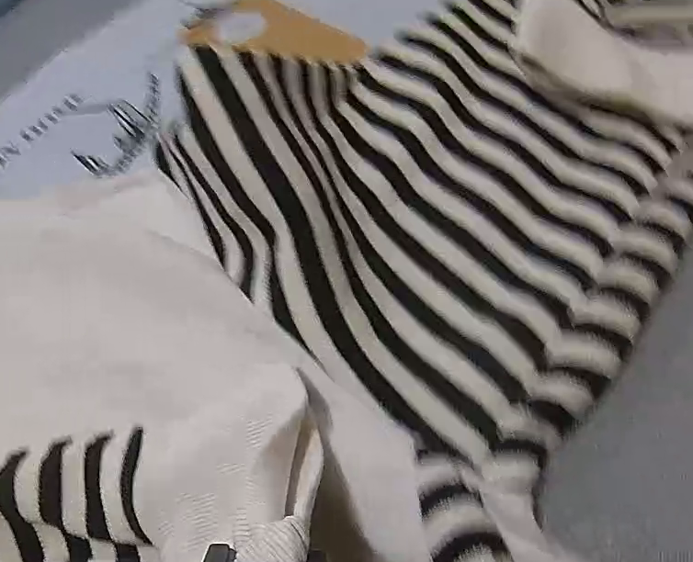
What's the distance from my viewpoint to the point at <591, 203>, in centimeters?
roughly 24.0 cm
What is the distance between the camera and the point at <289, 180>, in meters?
roughly 0.247 m
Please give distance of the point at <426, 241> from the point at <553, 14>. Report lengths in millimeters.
roughly 125 mm
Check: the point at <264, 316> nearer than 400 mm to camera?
yes
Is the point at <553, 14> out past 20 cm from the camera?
yes
